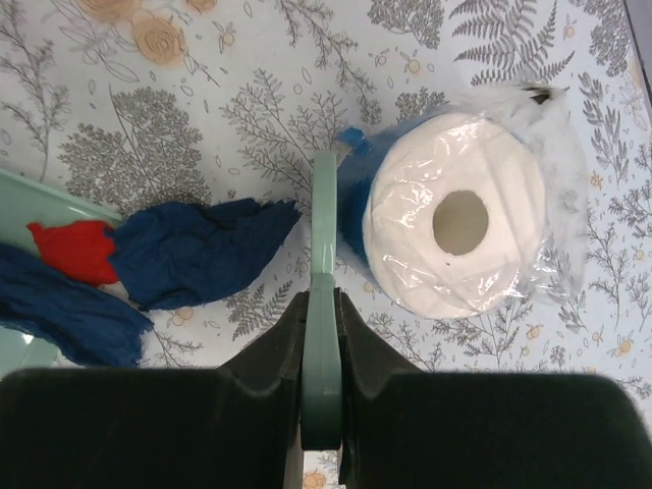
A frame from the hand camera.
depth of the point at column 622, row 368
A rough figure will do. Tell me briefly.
It's about 0.40 m away.
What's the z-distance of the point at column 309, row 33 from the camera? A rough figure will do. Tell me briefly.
Estimated at 0.28 m.
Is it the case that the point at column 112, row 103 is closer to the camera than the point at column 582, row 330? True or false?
true
